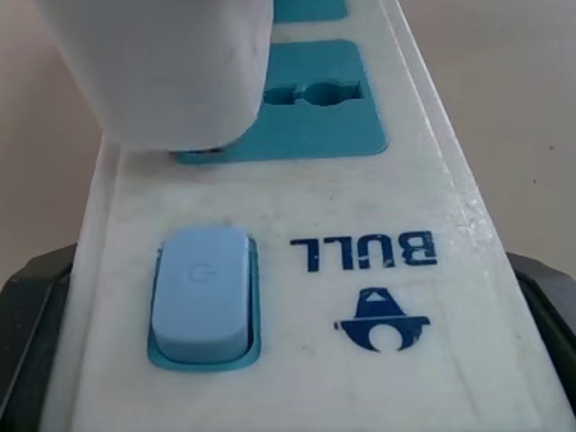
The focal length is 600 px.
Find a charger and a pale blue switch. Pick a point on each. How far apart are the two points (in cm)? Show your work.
Charger: at (142, 15), depth ≈ 6.1 cm
Pale blue switch: at (201, 295), depth ≈ 6.6 cm
Offset in the image plane ≈ 3.0 cm
Depth offset = 6.6 - 6.1 = 0.5 cm
Straight-line distance = √(offset in the image plane² + depth offset²) = √(3.0² + 0.5²) = 3.0 cm
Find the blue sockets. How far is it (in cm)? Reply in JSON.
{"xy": [321, 107], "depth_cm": 9.2}
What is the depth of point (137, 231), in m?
0.078
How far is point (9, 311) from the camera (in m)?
0.072
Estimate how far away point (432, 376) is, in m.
0.062
